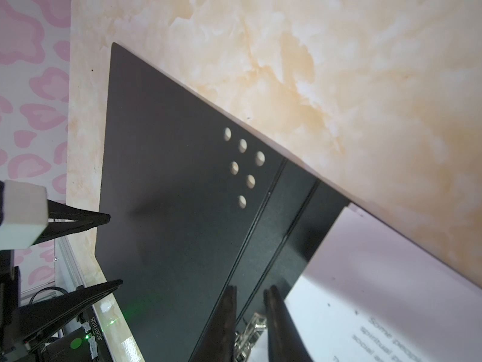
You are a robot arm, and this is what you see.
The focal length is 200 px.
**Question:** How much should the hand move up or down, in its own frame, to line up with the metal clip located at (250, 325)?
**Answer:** Down 5.5 cm

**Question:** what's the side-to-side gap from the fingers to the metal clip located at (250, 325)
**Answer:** Right 0.2 cm

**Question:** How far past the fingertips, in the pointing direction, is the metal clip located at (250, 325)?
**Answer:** Roughly 1.9 cm

